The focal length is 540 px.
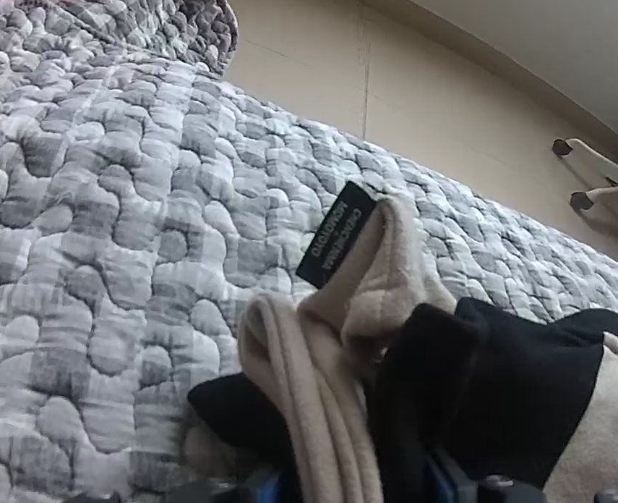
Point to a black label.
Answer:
(335, 234)

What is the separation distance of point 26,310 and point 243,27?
4.391 feet

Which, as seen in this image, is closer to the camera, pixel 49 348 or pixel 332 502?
pixel 332 502

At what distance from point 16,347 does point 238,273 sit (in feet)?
0.304

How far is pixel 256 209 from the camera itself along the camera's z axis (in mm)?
241

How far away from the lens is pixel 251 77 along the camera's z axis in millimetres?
1186

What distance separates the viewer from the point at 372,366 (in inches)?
5.32

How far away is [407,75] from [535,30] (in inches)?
28.49

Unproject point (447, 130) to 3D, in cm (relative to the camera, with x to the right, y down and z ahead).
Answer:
(37.0, -33.6, 141.7)

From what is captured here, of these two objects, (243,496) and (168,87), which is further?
(168,87)

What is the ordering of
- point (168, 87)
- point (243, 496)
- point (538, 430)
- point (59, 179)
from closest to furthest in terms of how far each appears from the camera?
point (243, 496) → point (538, 430) → point (59, 179) → point (168, 87)

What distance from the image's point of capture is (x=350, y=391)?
12.8 centimetres

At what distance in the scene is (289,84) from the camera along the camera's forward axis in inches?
48.03

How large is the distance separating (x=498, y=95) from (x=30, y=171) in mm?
1889

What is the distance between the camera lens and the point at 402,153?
122.2cm

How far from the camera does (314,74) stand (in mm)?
1309

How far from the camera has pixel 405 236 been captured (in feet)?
0.495

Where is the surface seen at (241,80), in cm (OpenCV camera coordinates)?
(-15.2, -38.2, 115.9)
